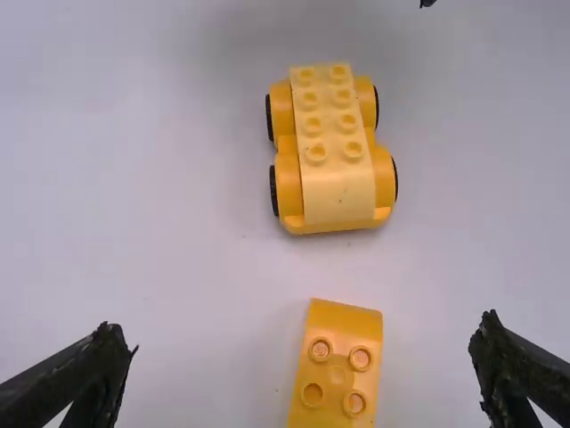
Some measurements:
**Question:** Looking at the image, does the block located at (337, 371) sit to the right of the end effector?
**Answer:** yep

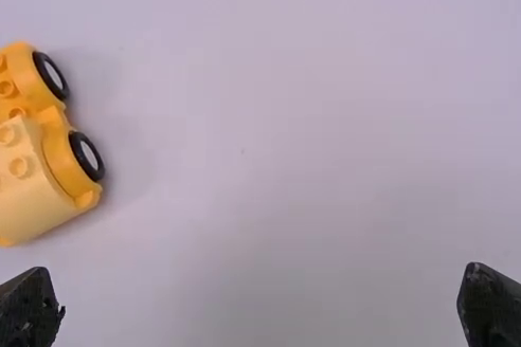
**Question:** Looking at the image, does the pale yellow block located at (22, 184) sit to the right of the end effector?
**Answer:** nope

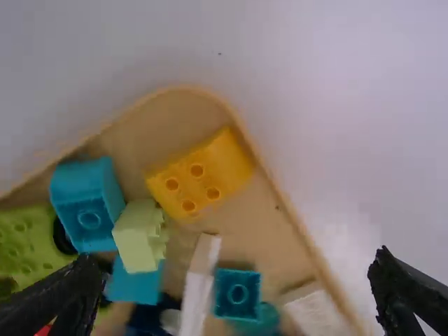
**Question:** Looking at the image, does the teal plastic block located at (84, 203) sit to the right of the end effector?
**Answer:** nope

